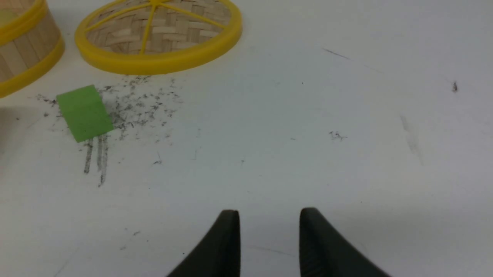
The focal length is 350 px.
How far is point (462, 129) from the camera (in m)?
0.324
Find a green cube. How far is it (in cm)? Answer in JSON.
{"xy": [84, 114], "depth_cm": 31.6}
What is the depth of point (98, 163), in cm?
30.6
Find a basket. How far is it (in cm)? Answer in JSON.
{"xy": [143, 37], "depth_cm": 42.6}
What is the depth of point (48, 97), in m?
0.387
